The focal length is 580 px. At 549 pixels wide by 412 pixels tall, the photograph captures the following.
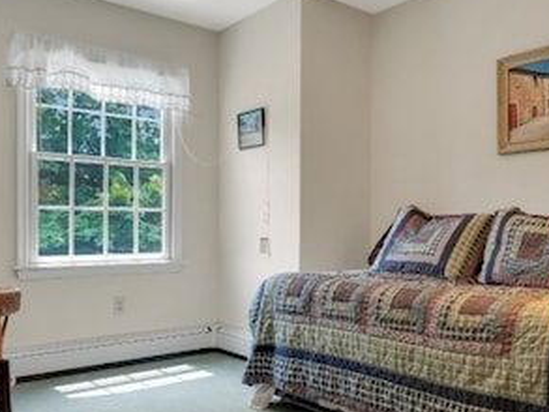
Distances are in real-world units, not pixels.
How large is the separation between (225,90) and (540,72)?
7.70 ft

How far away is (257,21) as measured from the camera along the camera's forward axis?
13.6 ft

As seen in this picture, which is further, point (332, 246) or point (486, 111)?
point (332, 246)

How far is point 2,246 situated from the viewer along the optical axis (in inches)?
149

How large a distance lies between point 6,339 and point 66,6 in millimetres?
2113

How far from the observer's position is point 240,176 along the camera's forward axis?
4286 mm

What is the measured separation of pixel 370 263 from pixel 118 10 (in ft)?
7.95

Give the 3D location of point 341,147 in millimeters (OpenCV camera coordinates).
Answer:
(460, -390, 3867)

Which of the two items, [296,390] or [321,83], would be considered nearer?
[296,390]

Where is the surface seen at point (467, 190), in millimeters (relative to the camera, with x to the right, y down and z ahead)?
(1137, -94, 3309)

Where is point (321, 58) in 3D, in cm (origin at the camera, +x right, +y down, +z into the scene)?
(32, -95, 379)

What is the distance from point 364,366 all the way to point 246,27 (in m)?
2.73

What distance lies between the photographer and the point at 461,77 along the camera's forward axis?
3.37 m

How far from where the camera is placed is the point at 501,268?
248 cm

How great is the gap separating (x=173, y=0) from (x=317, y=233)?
1822 millimetres

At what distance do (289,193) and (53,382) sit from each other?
71.4 inches

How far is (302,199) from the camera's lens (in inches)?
145

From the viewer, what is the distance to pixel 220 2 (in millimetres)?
4037

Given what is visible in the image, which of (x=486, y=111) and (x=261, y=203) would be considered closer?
(x=486, y=111)

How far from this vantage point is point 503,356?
188 cm

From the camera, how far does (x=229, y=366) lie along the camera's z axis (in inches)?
157
